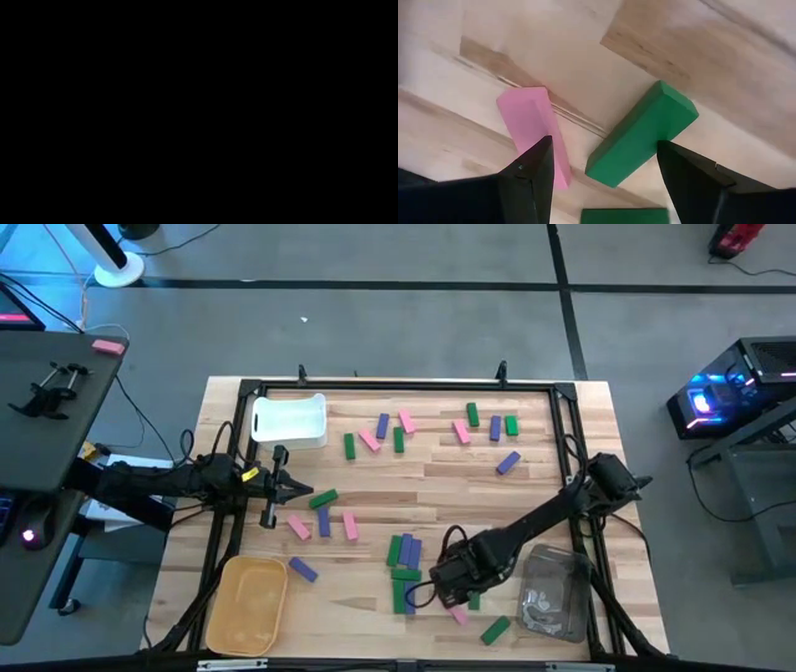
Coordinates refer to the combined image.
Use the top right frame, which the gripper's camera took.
Jaw opening for the blocks at (640, 133)? Reply in plain English. -> A gripper closing on the blocks at (640, 133) needs an opening of about 2.5 centimetres.
